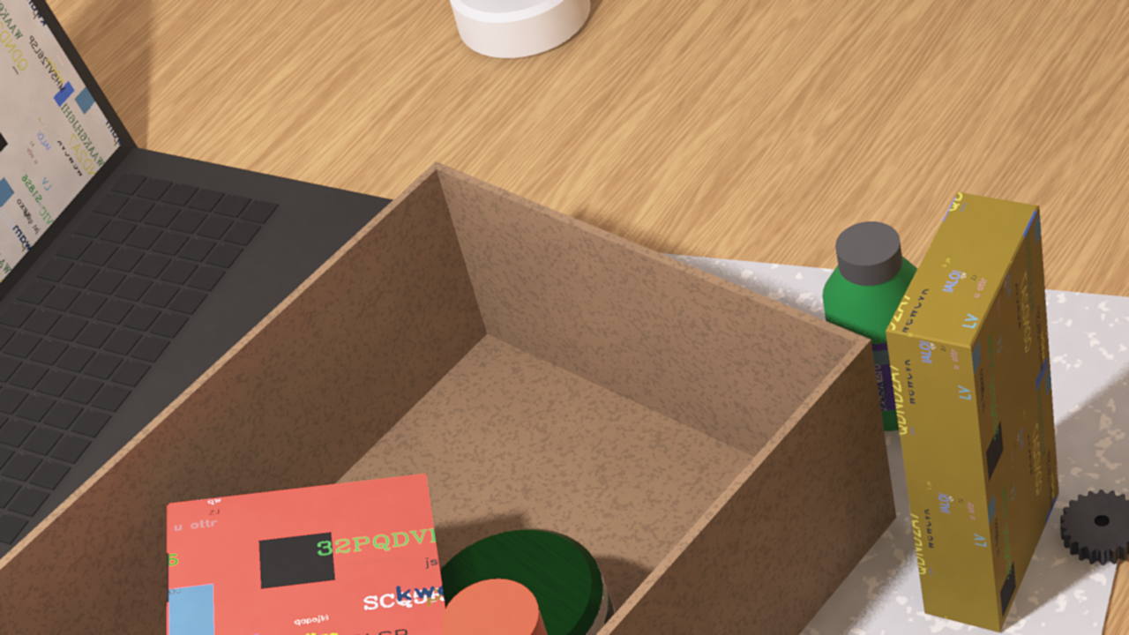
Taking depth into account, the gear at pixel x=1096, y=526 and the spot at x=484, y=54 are 52.4 cm apart.
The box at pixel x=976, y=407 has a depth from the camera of 91.9 cm.
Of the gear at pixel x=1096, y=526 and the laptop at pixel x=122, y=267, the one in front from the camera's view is the gear.
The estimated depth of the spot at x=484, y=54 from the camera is 139.4 cm.
